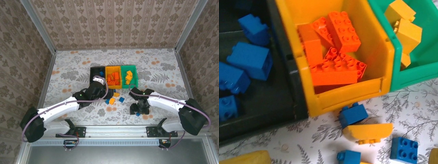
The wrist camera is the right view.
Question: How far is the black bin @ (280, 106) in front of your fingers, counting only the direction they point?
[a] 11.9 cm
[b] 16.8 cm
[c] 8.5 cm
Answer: c

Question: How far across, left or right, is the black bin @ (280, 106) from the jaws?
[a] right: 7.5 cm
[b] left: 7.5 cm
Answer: b

